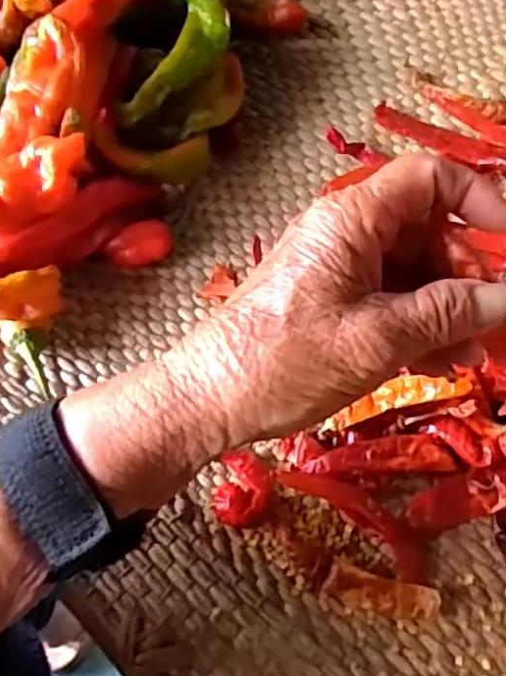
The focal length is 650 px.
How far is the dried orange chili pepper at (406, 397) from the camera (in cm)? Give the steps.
Edge pixels: (322, 425), (473, 382)
Real span ≈ 7.7 cm
Apparent span = sqrt((473 - 322)^2 + (425 - 382)^2) = 157 px
Depth = focal length * real span / apparent span = 650 * 7.7 / 157 = 31.9 cm
